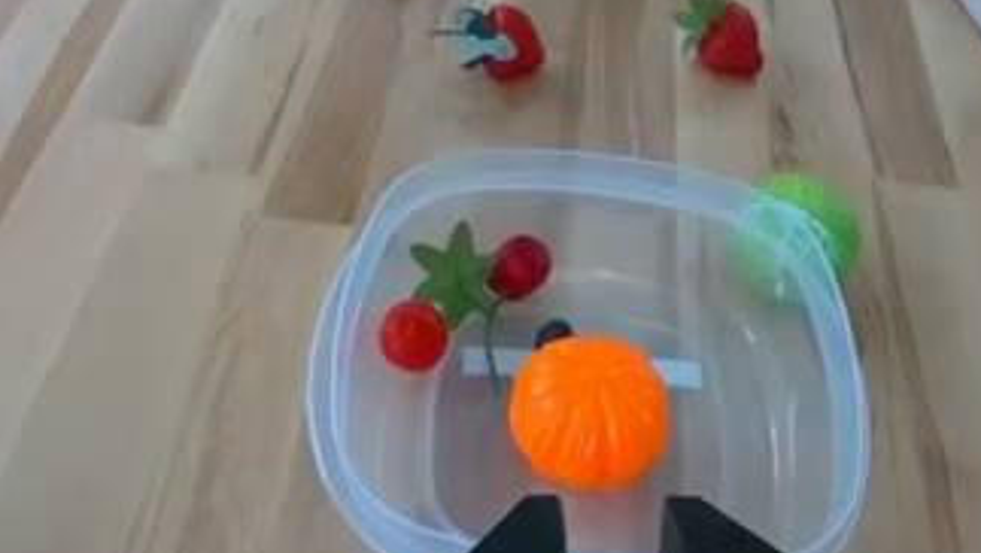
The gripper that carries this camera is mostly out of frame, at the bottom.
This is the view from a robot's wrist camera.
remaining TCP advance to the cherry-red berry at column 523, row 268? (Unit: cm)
25.6 cm along the approach axis.
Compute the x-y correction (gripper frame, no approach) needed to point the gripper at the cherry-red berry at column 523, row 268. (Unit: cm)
Shift 1.7 cm left and 3.0 cm down.
